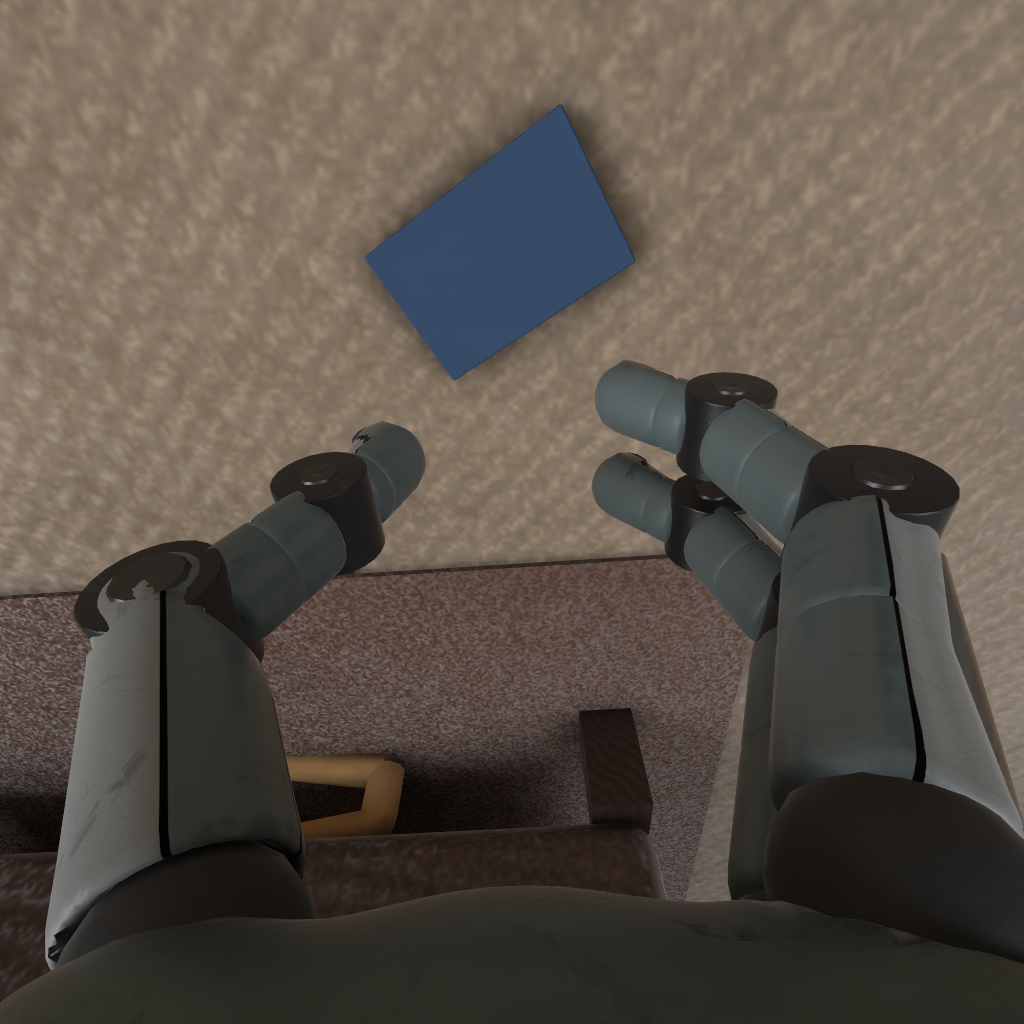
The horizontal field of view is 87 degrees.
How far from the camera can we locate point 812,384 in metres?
0.425

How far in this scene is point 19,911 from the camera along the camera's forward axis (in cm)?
50.1

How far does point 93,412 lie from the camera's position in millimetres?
428

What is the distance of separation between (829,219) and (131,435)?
546 millimetres

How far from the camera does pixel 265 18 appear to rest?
0.992ft

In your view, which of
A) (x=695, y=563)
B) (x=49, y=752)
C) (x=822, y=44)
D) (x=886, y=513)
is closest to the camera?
(x=886, y=513)

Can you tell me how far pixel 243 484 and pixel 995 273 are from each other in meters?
0.600

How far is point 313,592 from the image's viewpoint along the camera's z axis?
0.098 metres

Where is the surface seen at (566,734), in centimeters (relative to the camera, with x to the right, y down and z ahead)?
(6.6, 27.0, 65.5)

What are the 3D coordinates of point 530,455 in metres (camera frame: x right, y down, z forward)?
(0.016, -0.048, 0.455)

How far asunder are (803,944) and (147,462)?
0.535 metres

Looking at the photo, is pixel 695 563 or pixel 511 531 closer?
pixel 695 563

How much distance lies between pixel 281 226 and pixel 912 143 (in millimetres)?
409

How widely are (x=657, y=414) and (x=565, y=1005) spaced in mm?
93

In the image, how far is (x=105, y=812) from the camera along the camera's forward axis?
0.169 ft

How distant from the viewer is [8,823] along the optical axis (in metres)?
0.744

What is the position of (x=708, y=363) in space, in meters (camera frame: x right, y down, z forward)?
(0.151, -0.114, 0.415)

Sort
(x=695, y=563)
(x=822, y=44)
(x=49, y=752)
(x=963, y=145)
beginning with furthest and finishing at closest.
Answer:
(x=49, y=752), (x=963, y=145), (x=822, y=44), (x=695, y=563)

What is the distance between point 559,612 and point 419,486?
0.193 m

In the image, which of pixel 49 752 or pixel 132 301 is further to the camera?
pixel 49 752

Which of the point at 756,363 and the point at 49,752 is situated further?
the point at 49,752

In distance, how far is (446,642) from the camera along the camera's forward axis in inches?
22.24

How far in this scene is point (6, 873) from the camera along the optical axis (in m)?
0.530
